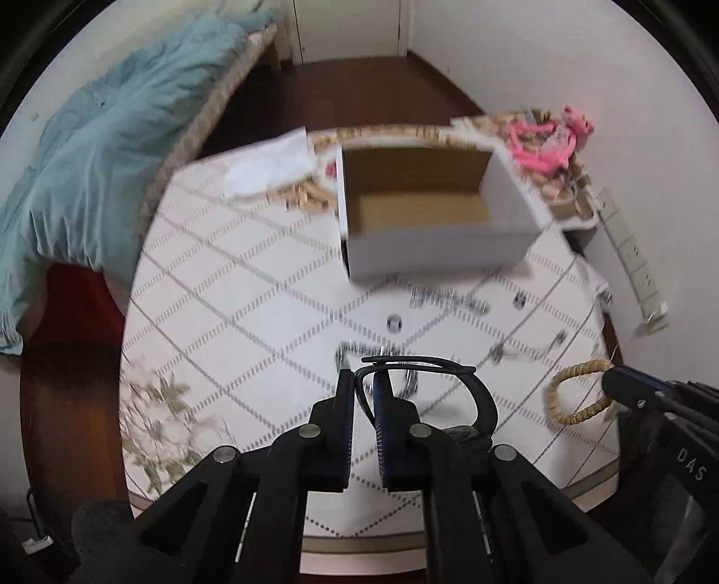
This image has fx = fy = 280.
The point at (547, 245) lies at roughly 277 mm from the camera.
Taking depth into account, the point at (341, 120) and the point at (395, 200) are 1109 mm apart.
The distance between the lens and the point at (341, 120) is 1094 mm.
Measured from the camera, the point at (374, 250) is 217 mm away.
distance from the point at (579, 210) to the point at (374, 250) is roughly 783 mm
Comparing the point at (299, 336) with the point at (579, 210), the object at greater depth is the point at (579, 210).
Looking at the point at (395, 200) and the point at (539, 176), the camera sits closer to the point at (395, 200).
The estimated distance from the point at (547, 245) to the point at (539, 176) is 566 mm.
